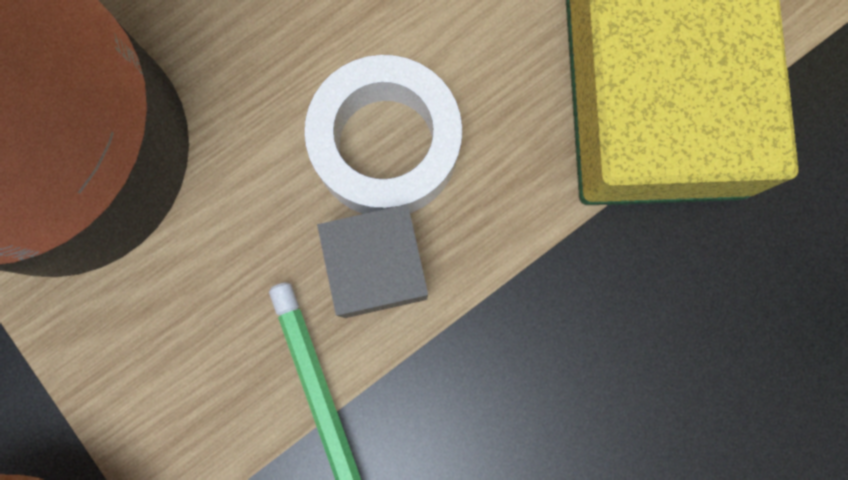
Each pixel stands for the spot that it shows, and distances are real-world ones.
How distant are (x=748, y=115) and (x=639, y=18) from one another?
0.043m

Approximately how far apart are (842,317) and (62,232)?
245 mm

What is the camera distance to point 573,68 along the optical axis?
0.822ft

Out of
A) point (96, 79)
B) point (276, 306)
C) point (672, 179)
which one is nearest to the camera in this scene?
point (96, 79)

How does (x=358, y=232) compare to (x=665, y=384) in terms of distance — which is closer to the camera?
(x=358, y=232)

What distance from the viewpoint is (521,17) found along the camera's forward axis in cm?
25.9

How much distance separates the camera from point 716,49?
22.0cm

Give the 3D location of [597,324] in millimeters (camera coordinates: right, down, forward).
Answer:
(58, 28, 247)

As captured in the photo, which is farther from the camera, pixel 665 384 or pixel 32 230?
pixel 665 384

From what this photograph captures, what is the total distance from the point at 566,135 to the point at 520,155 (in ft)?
0.057

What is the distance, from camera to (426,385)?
244 millimetres

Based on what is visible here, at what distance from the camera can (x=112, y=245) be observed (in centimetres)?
23.1

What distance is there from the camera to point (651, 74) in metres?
0.219

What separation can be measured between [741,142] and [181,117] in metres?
0.177

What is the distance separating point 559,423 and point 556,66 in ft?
0.399

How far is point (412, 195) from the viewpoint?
230 mm

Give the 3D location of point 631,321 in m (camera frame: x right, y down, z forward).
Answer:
(0.070, 0.027, 0.247)

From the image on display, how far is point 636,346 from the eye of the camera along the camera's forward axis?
0.807 feet

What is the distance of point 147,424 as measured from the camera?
0.784 ft

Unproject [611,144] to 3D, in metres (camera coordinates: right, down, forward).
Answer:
(0.055, -0.028, 0.216)

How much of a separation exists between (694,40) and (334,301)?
13.3 cm

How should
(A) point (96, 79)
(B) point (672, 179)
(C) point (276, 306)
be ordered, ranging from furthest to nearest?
(C) point (276, 306), (B) point (672, 179), (A) point (96, 79)

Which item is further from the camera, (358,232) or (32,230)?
(358,232)
